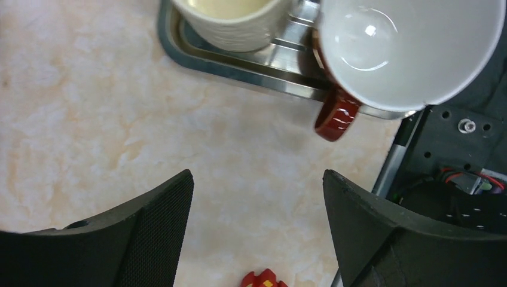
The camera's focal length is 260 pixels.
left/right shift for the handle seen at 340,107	Right: 58 millimeters
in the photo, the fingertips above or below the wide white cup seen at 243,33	Below
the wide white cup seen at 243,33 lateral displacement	Left: 10 millimeters
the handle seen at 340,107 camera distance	180 millimeters
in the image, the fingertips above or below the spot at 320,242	Above
